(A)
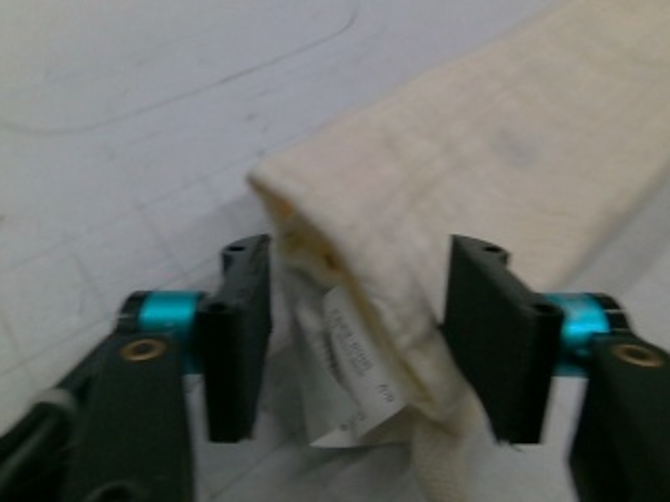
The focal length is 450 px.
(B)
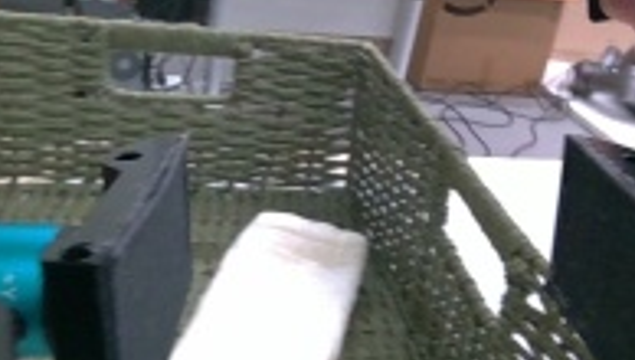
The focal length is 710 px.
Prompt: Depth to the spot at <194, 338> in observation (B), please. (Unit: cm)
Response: 34.4cm

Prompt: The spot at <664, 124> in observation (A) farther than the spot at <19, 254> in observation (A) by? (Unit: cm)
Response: 7.0cm

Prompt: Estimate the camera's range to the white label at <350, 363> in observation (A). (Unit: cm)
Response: 8.8cm

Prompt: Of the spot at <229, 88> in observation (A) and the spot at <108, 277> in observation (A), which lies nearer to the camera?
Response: the spot at <108, 277> in observation (A)

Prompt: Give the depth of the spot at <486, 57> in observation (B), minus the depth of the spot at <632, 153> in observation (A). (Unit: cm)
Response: 244.2cm

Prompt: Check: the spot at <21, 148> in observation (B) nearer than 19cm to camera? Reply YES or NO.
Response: NO

